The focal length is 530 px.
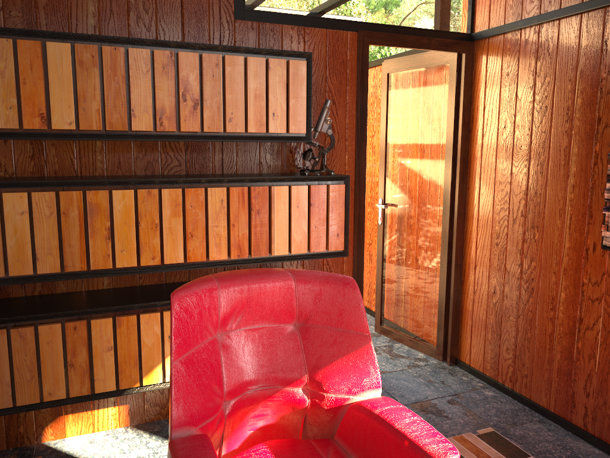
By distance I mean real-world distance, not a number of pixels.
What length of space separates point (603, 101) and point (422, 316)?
171 centimetres

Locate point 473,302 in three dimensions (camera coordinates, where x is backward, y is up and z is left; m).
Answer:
(-3.12, -0.43, -1.00)

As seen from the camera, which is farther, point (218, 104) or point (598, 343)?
point (598, 343)

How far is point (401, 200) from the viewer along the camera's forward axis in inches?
139

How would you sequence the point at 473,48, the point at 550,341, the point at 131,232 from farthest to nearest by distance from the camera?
the point at 473,48
the point at 550,341
the point at 131,232

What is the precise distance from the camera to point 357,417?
1457 mm

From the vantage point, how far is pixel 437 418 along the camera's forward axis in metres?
2.64

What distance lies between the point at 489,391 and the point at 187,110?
219cm

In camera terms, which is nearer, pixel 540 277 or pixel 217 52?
pixel 217 52

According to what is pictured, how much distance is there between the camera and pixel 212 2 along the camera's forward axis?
7.92 ft

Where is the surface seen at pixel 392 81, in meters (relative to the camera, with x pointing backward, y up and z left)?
(-3.53, 0.98, -0.58)

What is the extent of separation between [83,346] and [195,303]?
36.9 inches

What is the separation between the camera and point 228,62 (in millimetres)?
2167

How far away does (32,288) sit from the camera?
2.29 m

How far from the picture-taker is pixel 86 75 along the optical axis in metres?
1.97

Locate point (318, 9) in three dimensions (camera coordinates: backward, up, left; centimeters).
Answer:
(-264, 110, -7)

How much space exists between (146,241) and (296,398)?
3.12 feet

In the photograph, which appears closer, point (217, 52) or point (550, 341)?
point (217, 52)

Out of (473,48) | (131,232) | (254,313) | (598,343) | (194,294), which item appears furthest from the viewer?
(473,48)

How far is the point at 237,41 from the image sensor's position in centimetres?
248

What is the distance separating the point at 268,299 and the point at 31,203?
105cm

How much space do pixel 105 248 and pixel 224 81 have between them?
0.83 metres

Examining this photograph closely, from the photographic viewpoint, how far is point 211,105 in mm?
2165
